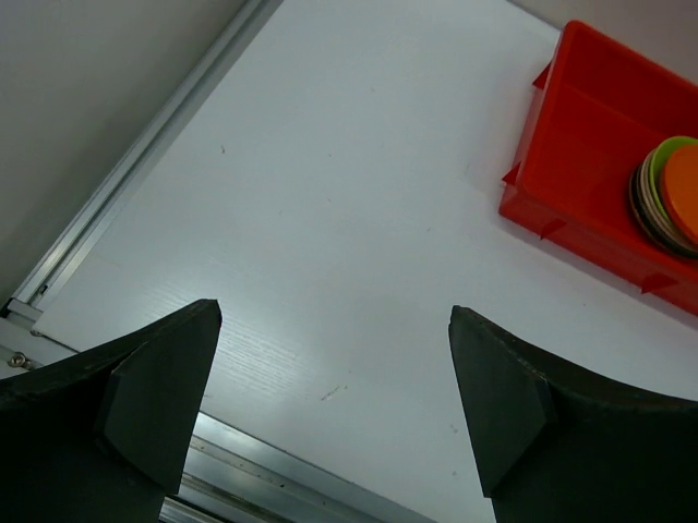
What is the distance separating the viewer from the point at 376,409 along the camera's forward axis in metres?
0.408

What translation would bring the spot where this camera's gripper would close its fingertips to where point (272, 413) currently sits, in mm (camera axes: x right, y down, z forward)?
(-64, 117, 237)

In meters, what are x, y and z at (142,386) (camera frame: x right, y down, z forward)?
(-0.047, 0.028, 0.097)

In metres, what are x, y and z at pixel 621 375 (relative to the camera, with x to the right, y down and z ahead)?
(0.306, 0.124, 0.478)

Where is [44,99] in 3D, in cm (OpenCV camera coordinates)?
(-24.4, -13.3, 33.9)

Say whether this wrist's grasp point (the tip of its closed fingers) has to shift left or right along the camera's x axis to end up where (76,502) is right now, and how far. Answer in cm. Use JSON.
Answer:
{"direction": "left", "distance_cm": 4.3}

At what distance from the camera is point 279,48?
0.515m

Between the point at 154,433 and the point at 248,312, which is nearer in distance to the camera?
the point at 154,433

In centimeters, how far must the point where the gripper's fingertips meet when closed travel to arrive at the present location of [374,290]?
29.8

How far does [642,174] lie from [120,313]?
0.612 m

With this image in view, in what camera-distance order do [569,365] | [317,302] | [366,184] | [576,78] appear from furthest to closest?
1. [576,78]
2. [366,184]
3. [317,302]
4. [569,365]

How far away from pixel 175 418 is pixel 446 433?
35.4 cm

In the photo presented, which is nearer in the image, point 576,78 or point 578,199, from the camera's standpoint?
point 578,199

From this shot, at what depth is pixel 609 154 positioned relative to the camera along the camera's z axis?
0.581 m

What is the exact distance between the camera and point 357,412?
0.403 meters

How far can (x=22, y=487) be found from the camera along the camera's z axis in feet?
0.214

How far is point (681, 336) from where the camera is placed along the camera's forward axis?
0.513m

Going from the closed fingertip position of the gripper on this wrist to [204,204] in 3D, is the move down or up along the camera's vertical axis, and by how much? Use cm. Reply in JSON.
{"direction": "up", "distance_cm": 7.9}

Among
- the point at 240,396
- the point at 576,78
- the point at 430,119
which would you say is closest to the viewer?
the point at 240,396

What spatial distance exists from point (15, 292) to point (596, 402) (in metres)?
0.467

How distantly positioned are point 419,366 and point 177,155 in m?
0.330

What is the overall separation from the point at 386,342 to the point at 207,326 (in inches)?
12.09

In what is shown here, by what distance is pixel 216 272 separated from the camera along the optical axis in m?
0.415

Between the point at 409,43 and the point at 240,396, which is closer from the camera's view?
the point at 240,396

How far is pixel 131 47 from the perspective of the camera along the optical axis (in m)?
0.408

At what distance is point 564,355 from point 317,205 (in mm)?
317

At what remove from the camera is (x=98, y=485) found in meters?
0.081
